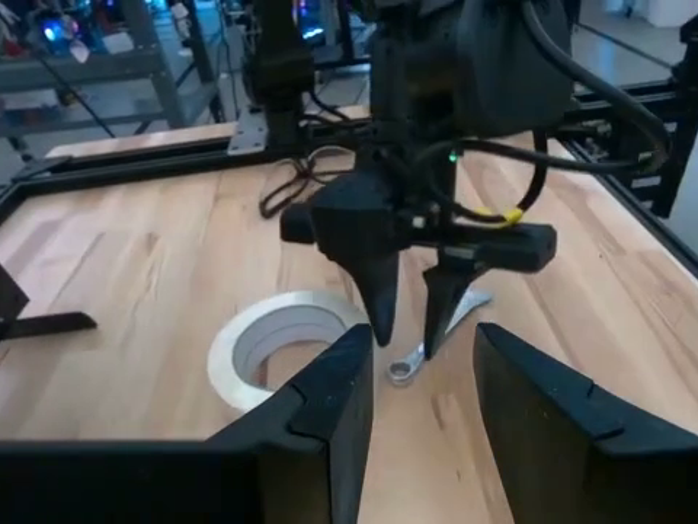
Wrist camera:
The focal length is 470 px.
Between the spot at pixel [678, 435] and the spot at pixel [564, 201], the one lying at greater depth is the spot at pixel [564, 201].
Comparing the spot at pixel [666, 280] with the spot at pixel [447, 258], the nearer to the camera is the spot at pixel [447, 258].
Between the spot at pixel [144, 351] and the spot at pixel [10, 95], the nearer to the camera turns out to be the spot at pixel [144, 351].
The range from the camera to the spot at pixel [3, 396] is thirty-eight centimetres.
